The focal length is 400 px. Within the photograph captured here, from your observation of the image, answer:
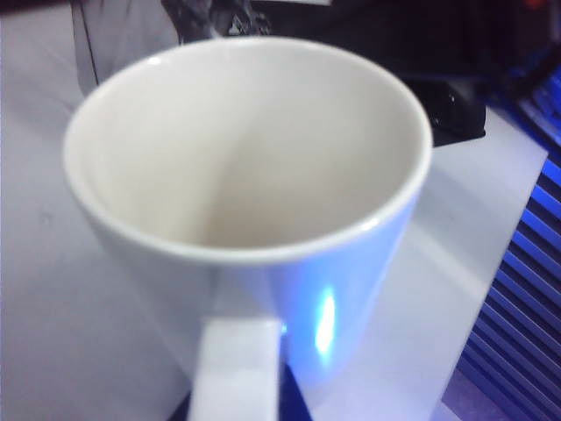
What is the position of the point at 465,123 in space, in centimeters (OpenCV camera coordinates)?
(15.7, -7.8, 35.5)

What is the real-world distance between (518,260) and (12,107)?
915 millimetres

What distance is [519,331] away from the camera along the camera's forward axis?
925 millimetres

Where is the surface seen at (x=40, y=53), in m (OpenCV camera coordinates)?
(-0.157, -0.100, 0.253)

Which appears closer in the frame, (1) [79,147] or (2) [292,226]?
(1) [79,147]

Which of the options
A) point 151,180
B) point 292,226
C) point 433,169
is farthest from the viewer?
point 433,169

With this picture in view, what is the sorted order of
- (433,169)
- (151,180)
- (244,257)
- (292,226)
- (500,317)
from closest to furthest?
(244,257)
(151,180)
(292,226)
(433,169)
(500,317)

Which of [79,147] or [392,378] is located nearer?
[79,147]

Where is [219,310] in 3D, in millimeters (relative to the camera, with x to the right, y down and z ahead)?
(-15, 22, 87)

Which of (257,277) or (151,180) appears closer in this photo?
(257,277)

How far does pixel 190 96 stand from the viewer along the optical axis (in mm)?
125

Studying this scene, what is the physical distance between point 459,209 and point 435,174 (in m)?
0.03

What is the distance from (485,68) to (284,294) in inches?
4.39

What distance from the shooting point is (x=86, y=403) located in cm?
15.3

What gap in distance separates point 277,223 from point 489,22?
0.10m

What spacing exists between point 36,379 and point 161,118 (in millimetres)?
113

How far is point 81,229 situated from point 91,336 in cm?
5.4

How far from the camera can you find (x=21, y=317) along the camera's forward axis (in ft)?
0.54

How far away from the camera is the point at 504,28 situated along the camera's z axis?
131mm

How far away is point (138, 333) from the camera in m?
0.17

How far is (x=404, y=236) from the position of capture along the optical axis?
0.26m

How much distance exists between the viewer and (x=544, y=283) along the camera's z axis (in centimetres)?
83.3

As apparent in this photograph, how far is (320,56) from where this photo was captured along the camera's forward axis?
0.389 ft
